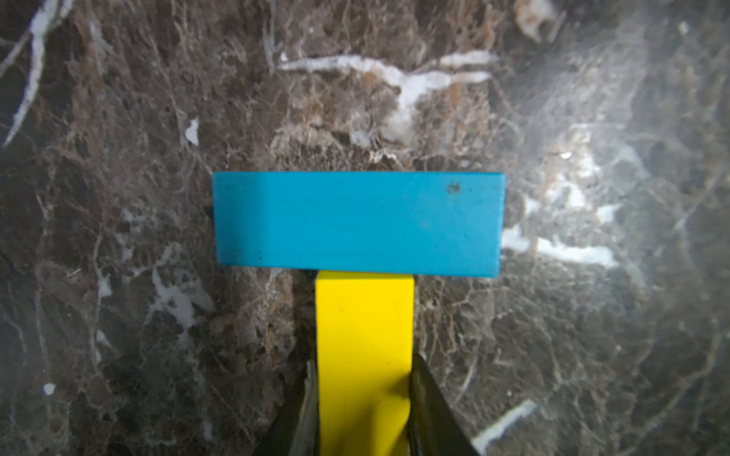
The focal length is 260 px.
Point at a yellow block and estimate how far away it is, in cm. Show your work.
Position in the image: (363, 303)
Edges: (318, 363), (411, 363)
Span in the image = 411 − 318 = 93 px
Physical span ≈ 2.9 cm
Depth = focal length × physical span / span in the image = 260 × 2.9 / 93 = 8.1 cm
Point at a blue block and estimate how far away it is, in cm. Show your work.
Position in the image: (358, 222)
Edges: (214, 219), (501, 225)
Span in the image = √((501 − 214)² + (225 − 219)²) = 287 px
Physical span ≈ 8.8 cm
Depth = focal length × physical span / span in the image = 260 × 8.8 / 287 = 8.0 cm
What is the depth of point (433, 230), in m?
0.075
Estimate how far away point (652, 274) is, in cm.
8.3
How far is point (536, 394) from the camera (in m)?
0.093
